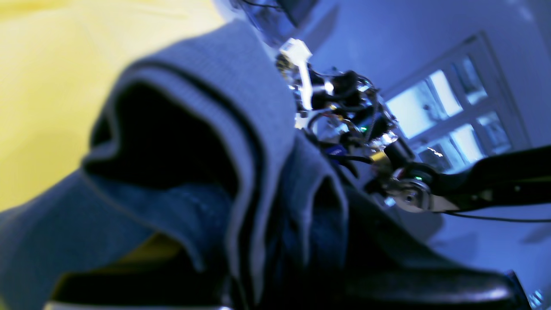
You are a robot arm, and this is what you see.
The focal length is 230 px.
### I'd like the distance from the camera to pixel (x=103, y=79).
Roughly 20.7 cm.

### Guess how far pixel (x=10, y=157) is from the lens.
Roughly 13.6 cm.

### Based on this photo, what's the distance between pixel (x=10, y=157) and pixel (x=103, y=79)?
Roughly 9.9 cm.

